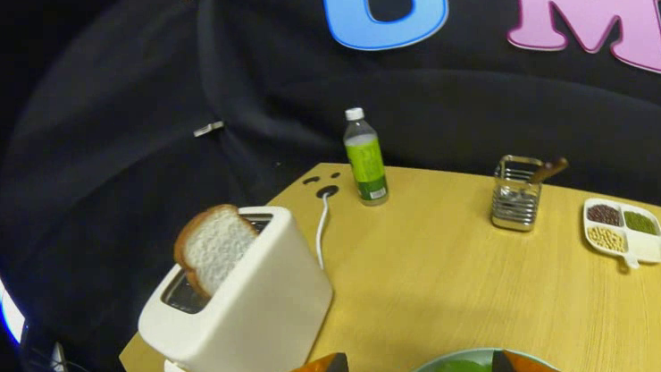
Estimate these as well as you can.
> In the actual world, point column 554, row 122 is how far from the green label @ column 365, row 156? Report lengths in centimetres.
40.5 cm
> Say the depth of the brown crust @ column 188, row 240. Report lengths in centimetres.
24.8 cm
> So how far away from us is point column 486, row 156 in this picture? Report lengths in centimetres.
61.1 cm
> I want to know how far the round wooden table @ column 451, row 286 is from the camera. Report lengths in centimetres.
34.7 cm
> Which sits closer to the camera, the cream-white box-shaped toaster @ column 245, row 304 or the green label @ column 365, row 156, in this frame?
the cream-white box-shaped toaster
